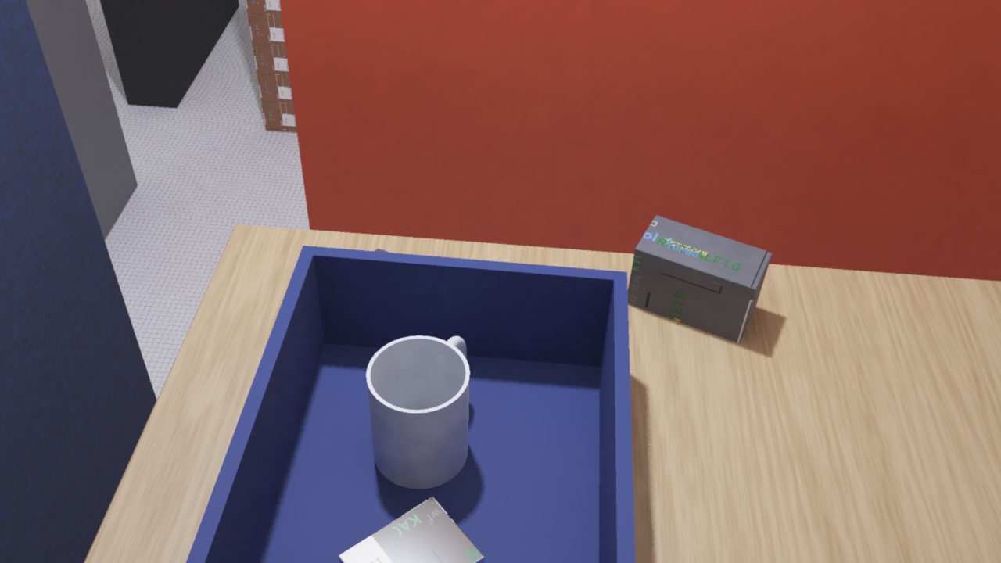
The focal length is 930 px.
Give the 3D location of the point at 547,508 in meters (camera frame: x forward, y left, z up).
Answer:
(0.799, -0.041, -0.195)

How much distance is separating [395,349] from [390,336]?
0.120m

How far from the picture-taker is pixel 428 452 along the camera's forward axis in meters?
0.775

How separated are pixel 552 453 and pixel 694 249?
0.261m

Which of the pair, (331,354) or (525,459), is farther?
(331,354)

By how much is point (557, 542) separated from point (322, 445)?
8.98 inches

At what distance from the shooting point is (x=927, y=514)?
812mm

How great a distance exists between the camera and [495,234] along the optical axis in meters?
1.454

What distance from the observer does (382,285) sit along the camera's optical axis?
872 millimetres

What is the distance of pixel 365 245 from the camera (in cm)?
104.8

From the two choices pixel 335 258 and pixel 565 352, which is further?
pixel 565 352

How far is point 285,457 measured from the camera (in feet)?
2.661

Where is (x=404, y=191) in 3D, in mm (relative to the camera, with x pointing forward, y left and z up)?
(1411, 145, 136)

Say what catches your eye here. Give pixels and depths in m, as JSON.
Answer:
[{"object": "mug", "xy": [419, 434], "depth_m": 0.757}]

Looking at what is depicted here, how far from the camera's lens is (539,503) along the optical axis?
0.802m

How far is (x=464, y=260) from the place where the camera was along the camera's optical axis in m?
0.855

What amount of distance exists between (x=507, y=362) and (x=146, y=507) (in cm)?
35.3

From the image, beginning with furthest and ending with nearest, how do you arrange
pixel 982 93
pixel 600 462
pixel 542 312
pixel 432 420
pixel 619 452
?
1. pixel 982 93
2. pixel 542 312
3. pixel 600 462
4. pixel 432 420
5. pixel 619 452
